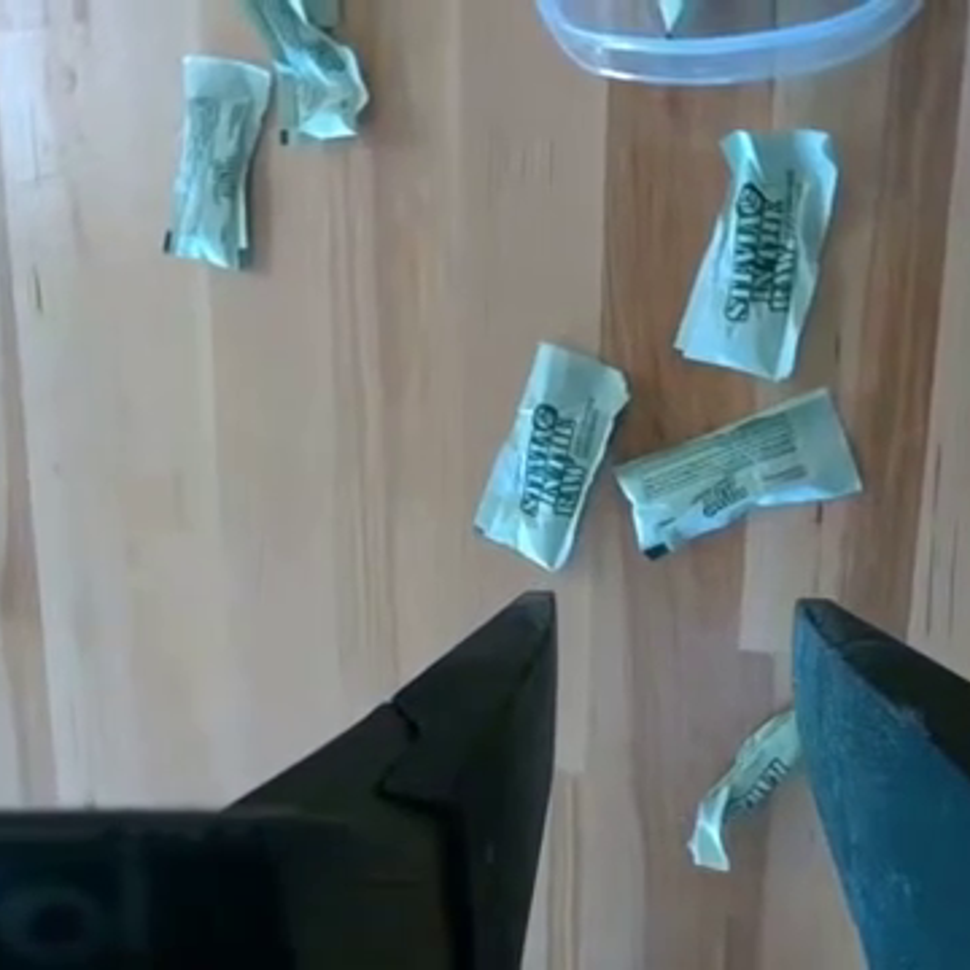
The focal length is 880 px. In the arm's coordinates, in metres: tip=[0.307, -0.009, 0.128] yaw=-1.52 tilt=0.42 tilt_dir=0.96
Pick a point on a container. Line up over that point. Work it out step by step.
Container: at (742, 41)
Going straight down, the gripper lands at: (811, 522)
Offset right in the picture ≈ -0.018 m
Offset up in the picture ≈ 0.121 m
Picture right, in the arm's axes = (cos(yaw), sin(yaw)) = (cos(-1.52), sin(-1.52)) = (0.051, -0.999)
Picture up, in the arm's axes = (-sin(yaw), cos(yaw)) = (0.999, 0.051)
Move = offset right × picture right + offset up × picture up = -0.018 × (0.051, -0.999) + 0.121 × (0.999, 0.051) = (0.120, 0.024) m
New position = tip + move = (0.307, -0.009) + (0.120, 0.024) = (0.427, 0.015) m
Length of the move = √(0.120² + 0.024²) = 0.122 m
Lined up before moving (within 0.02 m)? 0.122 ≥ 0.02, so no
